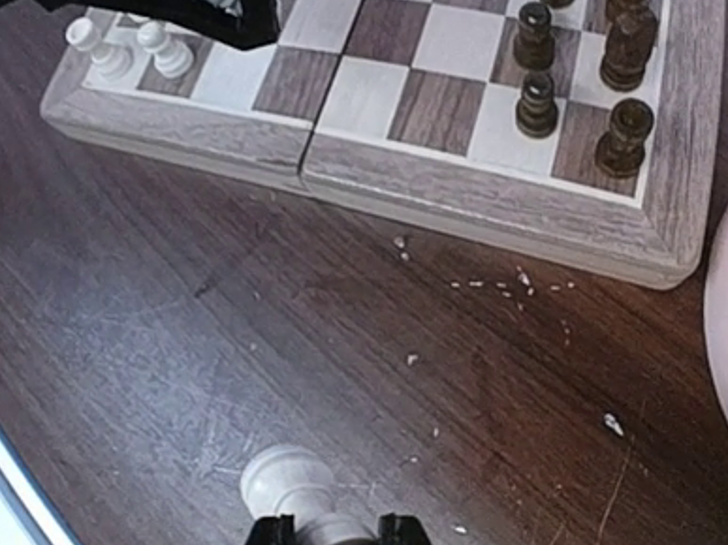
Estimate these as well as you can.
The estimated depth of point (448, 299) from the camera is 23.2 centimeters.
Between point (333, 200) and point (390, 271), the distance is 3.5 centimeters.
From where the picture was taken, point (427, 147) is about 22.0 centimeters away.
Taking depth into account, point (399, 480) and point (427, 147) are 11.8 centimeters apart.
